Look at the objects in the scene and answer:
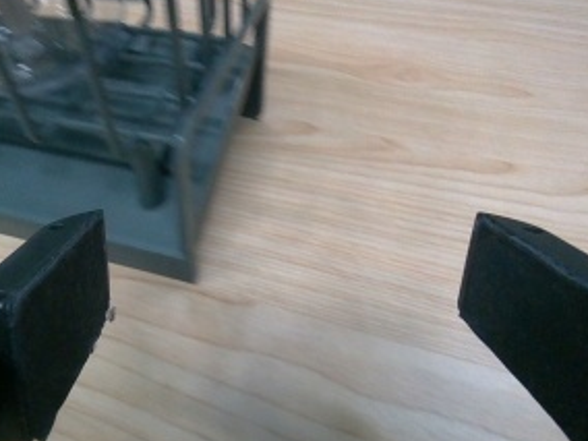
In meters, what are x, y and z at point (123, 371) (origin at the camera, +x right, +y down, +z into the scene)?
(-0.051, 0.045, 0.130)

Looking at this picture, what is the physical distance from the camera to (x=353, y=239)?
0.554 ft

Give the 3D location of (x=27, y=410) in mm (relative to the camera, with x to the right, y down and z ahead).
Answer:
(-39, 28, 62)

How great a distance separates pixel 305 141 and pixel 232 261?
7.1 centimetres

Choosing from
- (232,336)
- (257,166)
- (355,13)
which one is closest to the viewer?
(232,336)

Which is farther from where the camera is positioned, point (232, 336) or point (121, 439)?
point (232, 336)

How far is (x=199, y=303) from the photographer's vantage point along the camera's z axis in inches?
5.78

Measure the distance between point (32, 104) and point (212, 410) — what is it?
0.405 feet

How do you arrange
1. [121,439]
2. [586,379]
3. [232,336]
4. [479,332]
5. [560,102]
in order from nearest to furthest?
[586,379]
[479,332]
[121,439]
[232,336]
[560,102]

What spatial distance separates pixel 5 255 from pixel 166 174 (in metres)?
0.066

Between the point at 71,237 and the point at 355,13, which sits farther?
the point at 355,13

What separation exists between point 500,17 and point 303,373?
10.13 inches

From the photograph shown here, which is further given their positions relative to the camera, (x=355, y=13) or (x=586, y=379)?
(x=355, y=13)

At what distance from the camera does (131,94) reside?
155 millimetres

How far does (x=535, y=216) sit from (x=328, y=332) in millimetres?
97

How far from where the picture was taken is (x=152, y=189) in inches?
5.65

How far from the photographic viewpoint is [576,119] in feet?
0.738

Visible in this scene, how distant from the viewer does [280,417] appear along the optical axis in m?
0.127

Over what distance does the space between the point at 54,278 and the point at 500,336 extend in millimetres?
82

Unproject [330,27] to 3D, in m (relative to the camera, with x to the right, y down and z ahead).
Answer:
(0.021, -0.114, 0.269)

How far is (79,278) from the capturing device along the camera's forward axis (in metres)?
0.078

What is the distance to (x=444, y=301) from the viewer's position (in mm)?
156

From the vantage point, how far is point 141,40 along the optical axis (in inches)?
6.67
